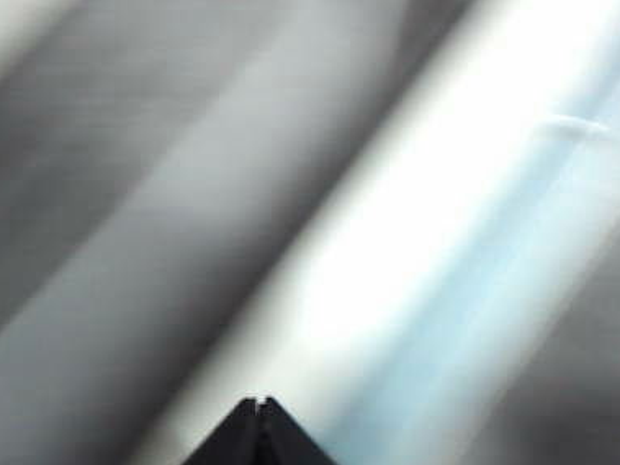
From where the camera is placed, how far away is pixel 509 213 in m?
0.22

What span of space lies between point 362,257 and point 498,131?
0.06m

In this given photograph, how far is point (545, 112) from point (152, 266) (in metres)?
0.12

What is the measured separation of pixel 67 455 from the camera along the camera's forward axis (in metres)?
0.19

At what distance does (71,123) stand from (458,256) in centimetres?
11.7

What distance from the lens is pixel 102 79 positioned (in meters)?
0.22

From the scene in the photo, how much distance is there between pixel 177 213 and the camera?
208mm

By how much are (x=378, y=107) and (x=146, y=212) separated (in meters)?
0.07

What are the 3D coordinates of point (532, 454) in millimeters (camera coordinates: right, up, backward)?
(59, -59, -199)

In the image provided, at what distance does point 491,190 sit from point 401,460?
8.1 cm

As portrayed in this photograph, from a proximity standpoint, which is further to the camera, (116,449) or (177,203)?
(177,203)

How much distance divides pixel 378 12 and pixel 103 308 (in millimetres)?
121

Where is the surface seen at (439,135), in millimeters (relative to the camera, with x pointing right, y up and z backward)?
(38, 28, -222)

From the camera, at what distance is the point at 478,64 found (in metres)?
0.23

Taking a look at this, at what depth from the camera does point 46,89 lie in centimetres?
21.4

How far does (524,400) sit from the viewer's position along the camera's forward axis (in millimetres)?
203

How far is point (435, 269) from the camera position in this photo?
21.1 cm

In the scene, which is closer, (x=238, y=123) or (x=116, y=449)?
(x=116, y=449)

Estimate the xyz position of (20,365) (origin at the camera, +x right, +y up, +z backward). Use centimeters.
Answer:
(-7.7, -3.5, -19.1)

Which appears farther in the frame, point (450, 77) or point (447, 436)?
point (450, 77)

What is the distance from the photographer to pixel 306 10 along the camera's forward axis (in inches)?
9.06
